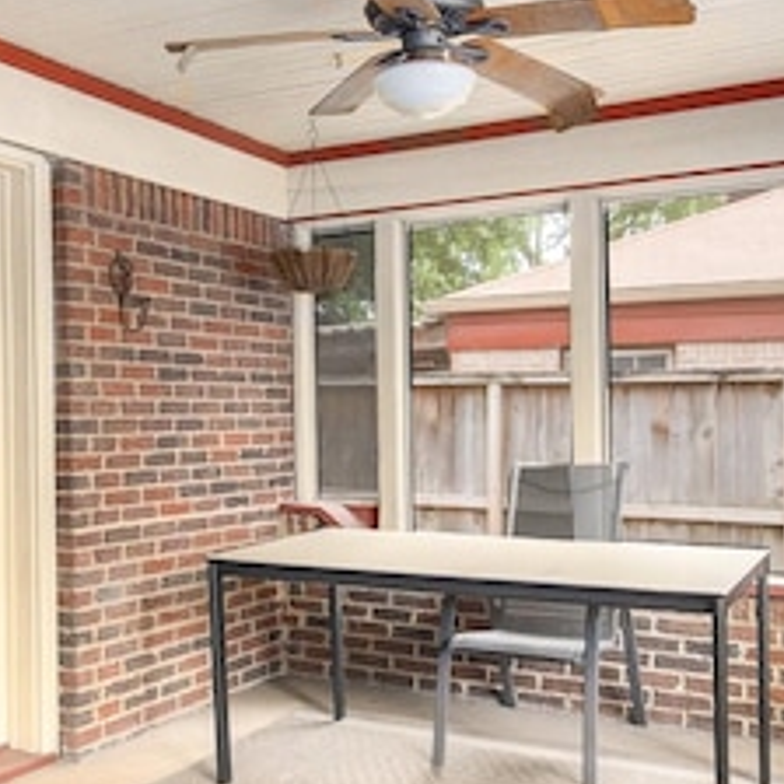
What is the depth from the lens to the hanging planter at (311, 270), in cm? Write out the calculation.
Opposite edges: (269, 267), (355, 267)
True size across the view ~ 37.3 cm
Apparent size = 355 - 269 = 86 px
Focal length ~ 1090 px
Distance = focal length * true size / apparent size = 1090 * 37.3 / 86 = 472.8 cm
